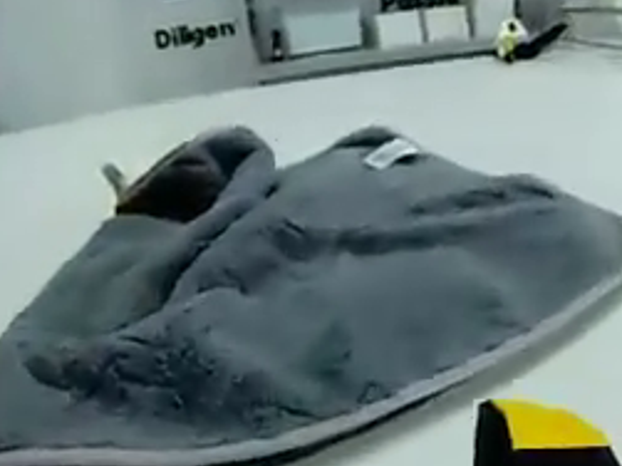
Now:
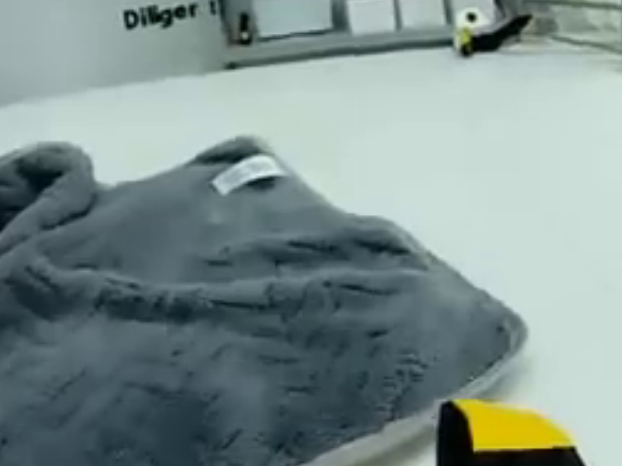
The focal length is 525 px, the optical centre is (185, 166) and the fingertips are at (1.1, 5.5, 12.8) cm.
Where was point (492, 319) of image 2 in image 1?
out of view
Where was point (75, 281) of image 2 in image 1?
[317, 227]
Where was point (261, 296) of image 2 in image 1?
[477, 223]
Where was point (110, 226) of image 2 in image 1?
[318, 190]
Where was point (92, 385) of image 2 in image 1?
[378, 297]
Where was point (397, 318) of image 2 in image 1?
[566, 232]
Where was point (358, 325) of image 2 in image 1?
[548, 236]
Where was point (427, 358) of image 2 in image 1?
[592, 255]
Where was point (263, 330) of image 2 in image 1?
[485, 247]
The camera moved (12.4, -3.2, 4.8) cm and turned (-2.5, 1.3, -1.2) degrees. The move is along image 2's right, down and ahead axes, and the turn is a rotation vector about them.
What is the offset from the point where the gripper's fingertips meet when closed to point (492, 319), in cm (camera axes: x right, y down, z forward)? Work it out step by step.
Same point in image 1: out of view, so can't triangulate
Depth by eye ≈ 17.6 cm
Right of the camera ≈ 12.2 cm
Down from the camera ≈ 6.1 cm
From the fingertips = (right, down, depth) - fingertips = (12.2, 6.1, 17.6) - (1.1, 5.5, 12.8) = (11.1, 0.6, 4.8) cm
Is that point where the fingertips would close? no
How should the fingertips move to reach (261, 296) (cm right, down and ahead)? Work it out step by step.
Same point in image 1: (477, 223)
Lens distortion: too large to triangulate
Depth by eye ≈ 22.4 cm
Right of the camera ≈ 3.3 cm
Down from the camera ≈ 5.7 cm
From the fingertips = (right, down, depth) - fingertips = (3.3, 5.7, 22.4) - (1.1, 5.5, 12.8) = (2.2, 0.2, 9.6) cm
Is that point where the fingertips would close? no
